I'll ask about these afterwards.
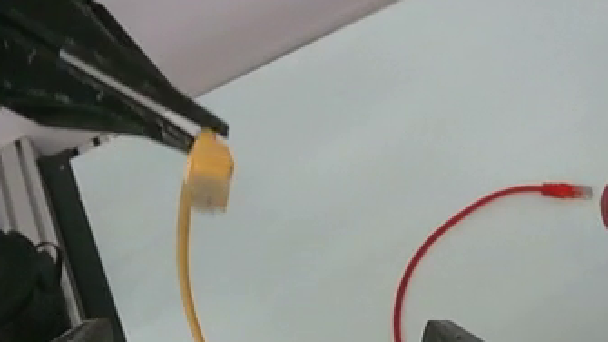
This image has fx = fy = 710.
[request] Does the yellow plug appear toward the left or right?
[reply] Left
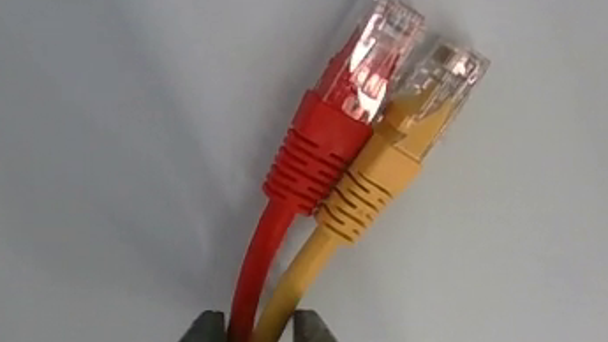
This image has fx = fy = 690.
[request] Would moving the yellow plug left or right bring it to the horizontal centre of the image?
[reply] Left
